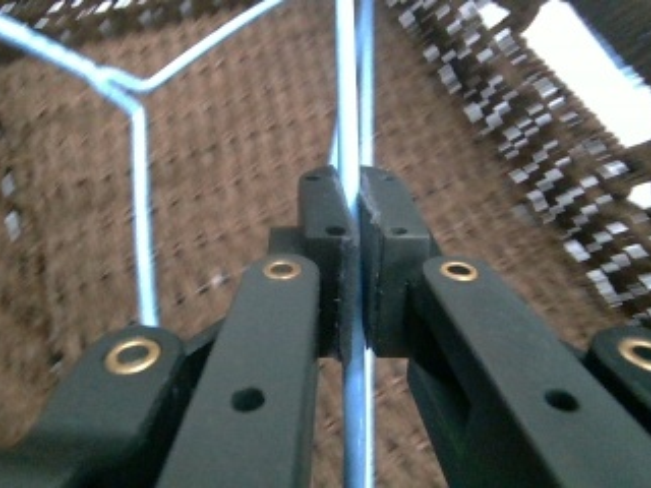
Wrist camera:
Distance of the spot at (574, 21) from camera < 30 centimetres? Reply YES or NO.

YES

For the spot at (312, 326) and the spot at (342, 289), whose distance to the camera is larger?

spot at (342, 289)

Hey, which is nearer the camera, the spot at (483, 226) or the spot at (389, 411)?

spot at (389, 411)

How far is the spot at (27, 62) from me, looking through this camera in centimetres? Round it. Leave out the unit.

24

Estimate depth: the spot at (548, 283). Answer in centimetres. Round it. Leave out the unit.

23

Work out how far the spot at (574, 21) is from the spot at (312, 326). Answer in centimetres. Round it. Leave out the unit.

21

